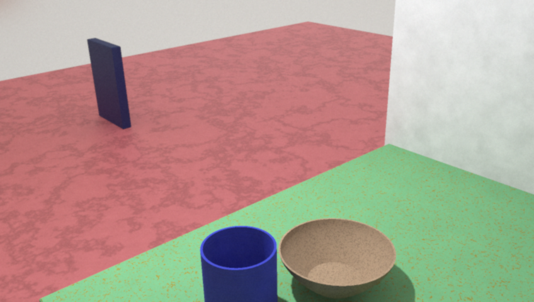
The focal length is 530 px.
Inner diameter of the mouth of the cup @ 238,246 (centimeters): 9.3
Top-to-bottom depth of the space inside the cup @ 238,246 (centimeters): 9.7
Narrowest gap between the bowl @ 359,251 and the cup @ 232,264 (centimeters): 1.3
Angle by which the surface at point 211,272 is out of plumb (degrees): 0
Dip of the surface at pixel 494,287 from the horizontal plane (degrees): 0
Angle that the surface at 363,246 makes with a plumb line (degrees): 39
